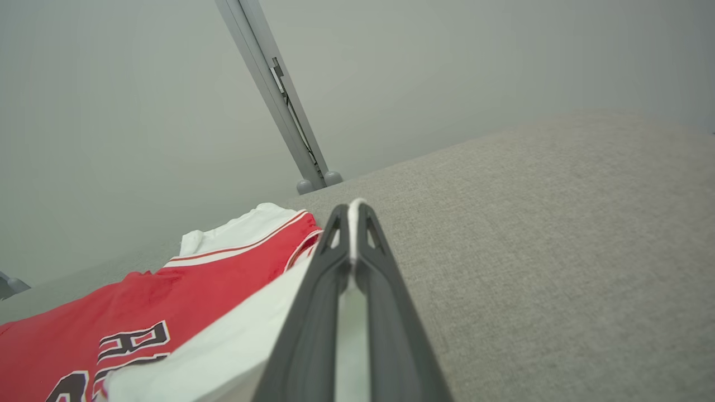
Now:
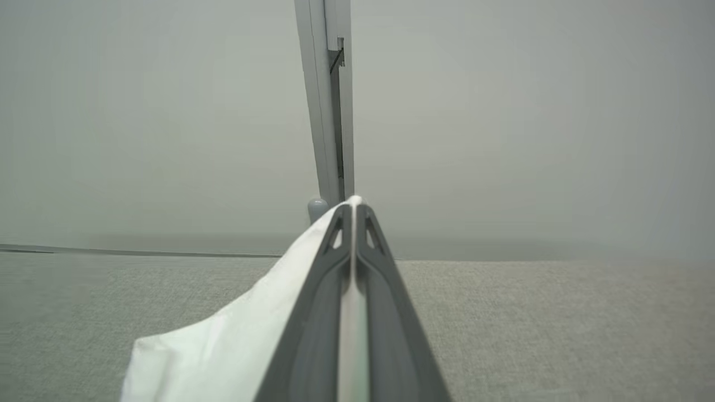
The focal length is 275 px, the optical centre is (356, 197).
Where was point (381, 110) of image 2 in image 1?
[320, 96]
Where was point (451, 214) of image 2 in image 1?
[405, 158]
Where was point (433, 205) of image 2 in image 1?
[389, 156]
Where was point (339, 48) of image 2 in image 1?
[276, 64]
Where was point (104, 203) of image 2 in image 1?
[147, 240]
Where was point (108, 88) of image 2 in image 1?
[130, 146]
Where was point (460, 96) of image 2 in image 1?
[370, 66]
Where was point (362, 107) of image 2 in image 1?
[306, 98]
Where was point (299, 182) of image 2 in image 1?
[283, 171]
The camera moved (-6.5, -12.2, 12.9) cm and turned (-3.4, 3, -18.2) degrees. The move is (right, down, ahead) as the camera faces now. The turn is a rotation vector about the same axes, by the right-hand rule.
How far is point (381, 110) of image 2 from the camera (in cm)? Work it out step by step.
Match in image 1: (320, 96)
Lens distortion: small
Corrected for the turn = (320, 96) rotated by (3.4, -3, 18.2) degrees = (342, 68)
Parallax in y = 68 - 110 = -42 px
Pixels from centre = 68 - 197 = -129 px
Depth = (focal length * move down - pixels from centre * move ahead) / parallax = (275 * (-12.2) - (-129) * 12.9) / (-42) = (-3355 - (-1664.1)) / (-42) = -1690.9 / (-42) = 40.3 cm
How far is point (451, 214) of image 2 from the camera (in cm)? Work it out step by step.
Match in image 1: (405, 158)
Lens distortion: small
Corrected for the turn = (405, 158) rotated by (3.4, -3, 18.2) degrees = (403, 157)
Parallax in y = 157 - 214 = -57 px
Pixels from centre = 157 - 197 = -40 px
Depth = (focal length * move down - pixels from centre * move ahead) / parallax = (275 * (-12.2) - (-40) * 12.9) / (-57) = (-3355 - (-516)) / (-57) = -2839 / (-57) = 49.8 cm
